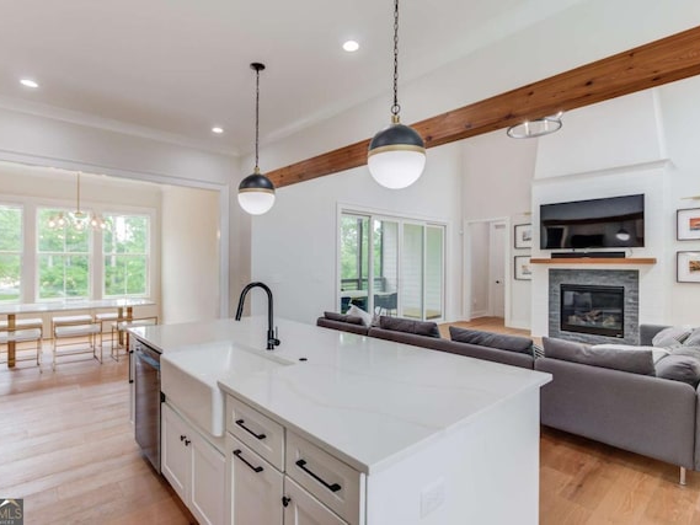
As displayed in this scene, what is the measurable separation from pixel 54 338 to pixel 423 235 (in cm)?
642

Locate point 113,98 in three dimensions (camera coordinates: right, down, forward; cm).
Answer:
(-228, -158, 361)

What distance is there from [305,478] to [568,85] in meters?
2.53

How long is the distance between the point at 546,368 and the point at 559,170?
4788 mm

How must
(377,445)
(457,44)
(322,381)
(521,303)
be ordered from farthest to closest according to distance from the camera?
(521,303) → (457,44) → (322,381) → (377,445)

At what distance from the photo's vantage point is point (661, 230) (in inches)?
221

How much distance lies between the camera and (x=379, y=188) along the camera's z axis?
6887 millimetres

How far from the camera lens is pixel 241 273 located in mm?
5181

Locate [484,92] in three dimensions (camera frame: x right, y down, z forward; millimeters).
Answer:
(945, -1203, 2735)

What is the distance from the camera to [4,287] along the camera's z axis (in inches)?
250

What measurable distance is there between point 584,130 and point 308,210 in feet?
15.3

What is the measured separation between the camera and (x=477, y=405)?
52.8 inches

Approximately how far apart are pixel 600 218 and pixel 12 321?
28.0 feet

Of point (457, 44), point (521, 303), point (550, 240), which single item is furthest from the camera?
point (521, 303)

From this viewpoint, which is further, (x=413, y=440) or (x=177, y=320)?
(x=177, y=320)

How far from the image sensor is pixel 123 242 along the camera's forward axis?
753 cm

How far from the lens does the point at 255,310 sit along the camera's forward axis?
500 cm

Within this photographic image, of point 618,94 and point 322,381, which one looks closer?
point 322,381

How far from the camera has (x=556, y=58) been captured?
93.9 inches

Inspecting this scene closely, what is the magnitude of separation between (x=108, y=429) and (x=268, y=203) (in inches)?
90.8

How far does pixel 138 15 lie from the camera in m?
2.38

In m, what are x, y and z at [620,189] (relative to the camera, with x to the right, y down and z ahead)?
(4.13, -1.11, 5.98)

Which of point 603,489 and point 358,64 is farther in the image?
point 358,64
